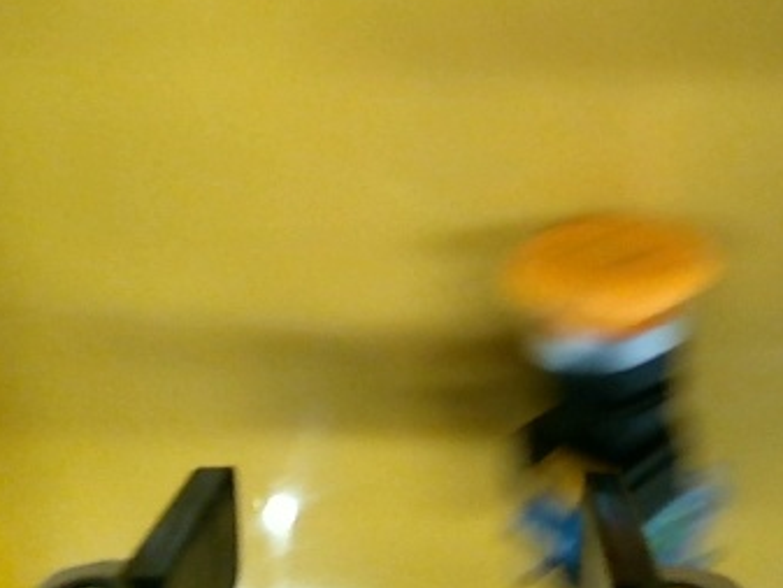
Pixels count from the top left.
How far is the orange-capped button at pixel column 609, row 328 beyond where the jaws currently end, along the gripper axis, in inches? 0.9 in.
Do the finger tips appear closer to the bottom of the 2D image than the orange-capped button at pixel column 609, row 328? Yes.
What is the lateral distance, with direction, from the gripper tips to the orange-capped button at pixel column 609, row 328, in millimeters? 39 mm to the right.
